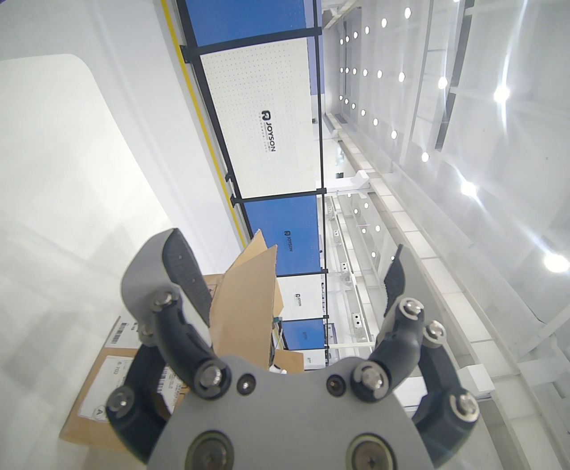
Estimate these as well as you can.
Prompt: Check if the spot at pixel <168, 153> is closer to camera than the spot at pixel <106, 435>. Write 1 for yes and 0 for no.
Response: 0

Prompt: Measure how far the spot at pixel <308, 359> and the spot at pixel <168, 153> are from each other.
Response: 5.97 m

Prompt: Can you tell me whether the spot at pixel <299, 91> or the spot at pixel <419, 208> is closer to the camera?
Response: the spot at pixel <299, 91>

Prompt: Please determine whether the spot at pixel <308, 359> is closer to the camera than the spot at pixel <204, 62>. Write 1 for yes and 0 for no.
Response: 0

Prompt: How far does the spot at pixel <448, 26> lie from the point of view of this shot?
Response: 4.88 m

